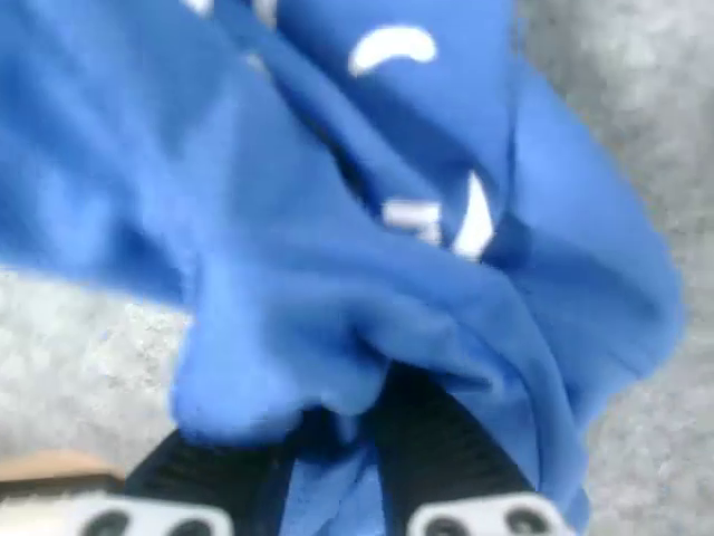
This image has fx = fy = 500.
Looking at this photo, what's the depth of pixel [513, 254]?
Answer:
0.10 meters
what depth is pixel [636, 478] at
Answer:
0.14 meters
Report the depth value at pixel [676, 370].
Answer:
0.12 meters
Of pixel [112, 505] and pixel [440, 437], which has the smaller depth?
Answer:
Pixel [112, 505]
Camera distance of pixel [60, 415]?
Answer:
0.16 meters
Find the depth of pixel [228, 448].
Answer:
0.09 meters
